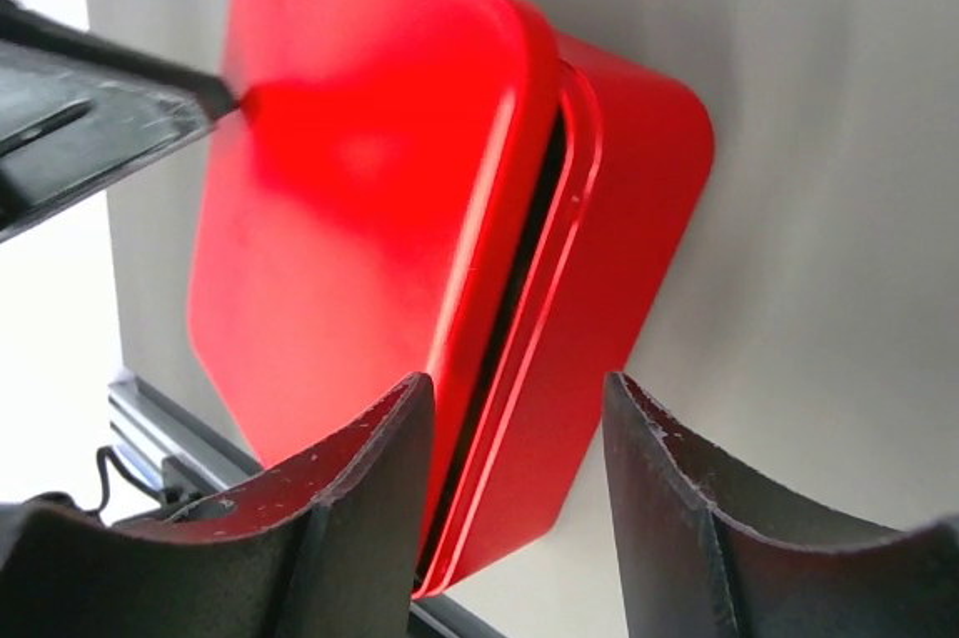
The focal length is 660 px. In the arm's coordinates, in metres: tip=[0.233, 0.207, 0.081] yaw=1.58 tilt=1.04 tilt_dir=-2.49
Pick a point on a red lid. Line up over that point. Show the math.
Red lid: pixel (372, 170)
Going straight down, the gripper lands at: (683, 346)
Error right in the image ~ -0.056 m
Error up in the image ~ 0.051 m
Image right, in the arm's axes = (cos(yaw), sin(yaw)) = (cos(1.58), sin(1.58)) = (-0.009, 1.000)
Image up, in the arm's axes = (-sin(yaw), cos(yaw)) = (-1.000, -0.009)
Move = error right * image right + error up * image up = -0.056 * (-0.009, 1.000) + 0.051 * (-1.000, -0.009) = (-0.050, -0.056) m
Target = tip + move = (0.233, 0.207) + (-0.050, -0.056) = (0.183, 0.151) m
Distance to move = sqrt((-0.050)**2 + (-0.056)**2) = 0.075 m
Lined up before the move (within 0.02 m)? 0.075 >= 0.02, so no
